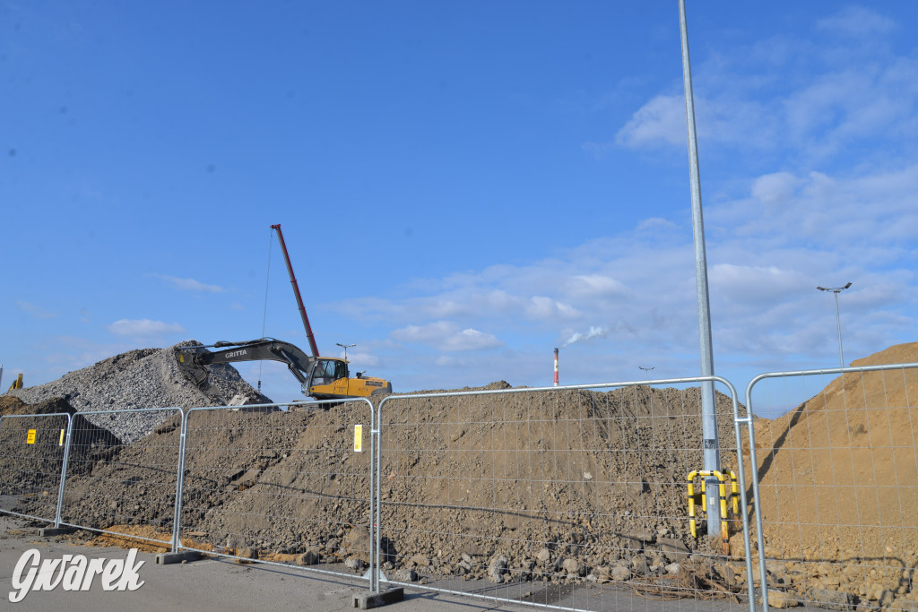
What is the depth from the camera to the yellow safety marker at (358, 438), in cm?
702.3
